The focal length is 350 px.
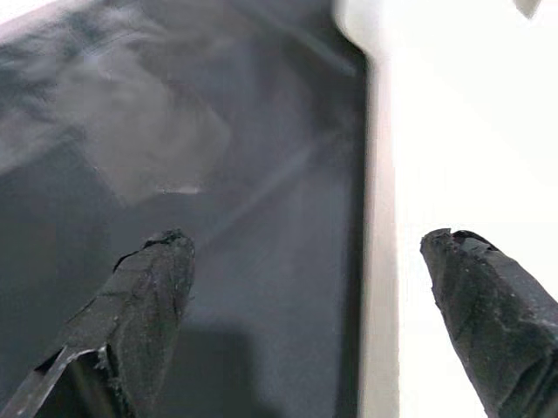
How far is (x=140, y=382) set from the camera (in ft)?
0.221

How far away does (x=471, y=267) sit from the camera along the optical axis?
8.1cm

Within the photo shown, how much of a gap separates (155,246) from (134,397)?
1.34 inches

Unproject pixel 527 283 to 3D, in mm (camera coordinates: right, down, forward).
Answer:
(49, 15, 70)

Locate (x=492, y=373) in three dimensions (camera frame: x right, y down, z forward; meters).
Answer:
(0.043, 0.034, 0.072)

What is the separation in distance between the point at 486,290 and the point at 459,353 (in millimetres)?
16

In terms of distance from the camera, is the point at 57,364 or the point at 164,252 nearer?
the point at 57,364

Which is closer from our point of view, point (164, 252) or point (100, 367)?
point (100, 367)

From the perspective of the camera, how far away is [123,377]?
0.062m

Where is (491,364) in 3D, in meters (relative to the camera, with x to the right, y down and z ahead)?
(0.043, 0.032, 0.072)

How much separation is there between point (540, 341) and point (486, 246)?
0.024 meters

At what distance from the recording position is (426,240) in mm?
99

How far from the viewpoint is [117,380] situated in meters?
0.060

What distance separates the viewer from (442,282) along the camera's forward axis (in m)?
0.089

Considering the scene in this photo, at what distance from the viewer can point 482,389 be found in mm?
73

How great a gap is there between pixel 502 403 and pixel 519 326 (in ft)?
0.061

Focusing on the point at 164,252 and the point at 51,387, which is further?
the point at 164,252

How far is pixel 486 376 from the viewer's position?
0.073 metres

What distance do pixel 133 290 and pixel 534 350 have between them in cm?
7.5

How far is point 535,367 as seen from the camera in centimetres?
6.6
